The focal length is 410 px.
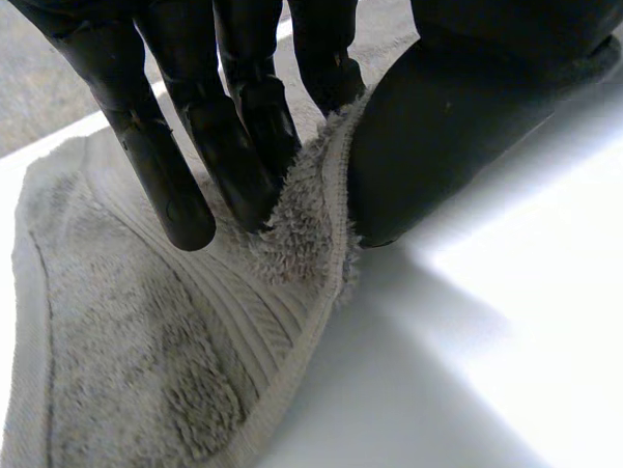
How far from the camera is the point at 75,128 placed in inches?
21.46

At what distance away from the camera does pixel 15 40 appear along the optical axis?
1.642 feet

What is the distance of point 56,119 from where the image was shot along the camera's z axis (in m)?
0.553

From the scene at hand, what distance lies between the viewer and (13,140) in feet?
1.769

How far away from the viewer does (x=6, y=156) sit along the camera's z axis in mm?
539
